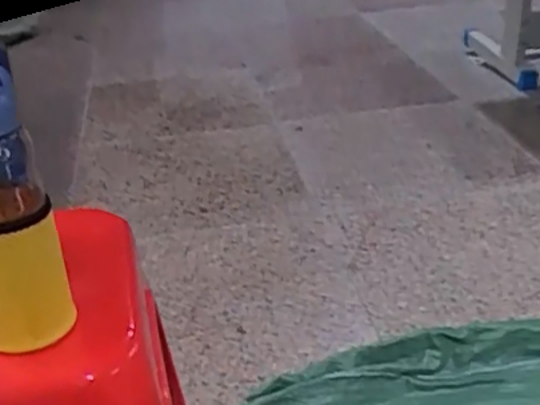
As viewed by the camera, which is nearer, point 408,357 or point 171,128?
point 408,357

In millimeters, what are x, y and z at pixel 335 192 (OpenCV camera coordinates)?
(142, -22, 1629)

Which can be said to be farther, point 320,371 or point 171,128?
point 171,128

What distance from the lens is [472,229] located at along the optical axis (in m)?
1.527

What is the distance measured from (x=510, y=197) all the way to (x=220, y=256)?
0.633m

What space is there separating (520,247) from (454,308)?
245 mm

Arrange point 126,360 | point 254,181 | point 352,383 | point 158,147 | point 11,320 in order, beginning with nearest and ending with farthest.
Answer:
1. point 11,320
2. point 126,360
3. point 352,383
4. point 254,181
5. point 158,147

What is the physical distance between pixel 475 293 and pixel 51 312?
3.213 feet

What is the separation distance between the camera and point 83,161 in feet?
5.944

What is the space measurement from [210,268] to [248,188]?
9.46 inches

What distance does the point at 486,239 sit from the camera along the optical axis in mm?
1517

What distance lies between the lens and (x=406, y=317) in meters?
1.352

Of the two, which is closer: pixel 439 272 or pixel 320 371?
pixel 320 371

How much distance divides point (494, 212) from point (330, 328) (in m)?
0.539

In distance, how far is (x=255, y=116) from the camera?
1894 millimetres

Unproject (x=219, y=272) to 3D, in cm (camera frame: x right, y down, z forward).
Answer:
(-9.8, 13.5, 144.1)

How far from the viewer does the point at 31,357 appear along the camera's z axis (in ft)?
1.994

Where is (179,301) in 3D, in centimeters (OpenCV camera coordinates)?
(-16.9, 18.6, 138.9)

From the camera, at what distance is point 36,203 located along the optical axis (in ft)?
1.902

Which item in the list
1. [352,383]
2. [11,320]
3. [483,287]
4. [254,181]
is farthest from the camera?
[254,181]

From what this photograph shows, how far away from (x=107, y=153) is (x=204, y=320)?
2.041ft

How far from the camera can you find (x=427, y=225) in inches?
60.39

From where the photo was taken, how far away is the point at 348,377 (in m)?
1.115
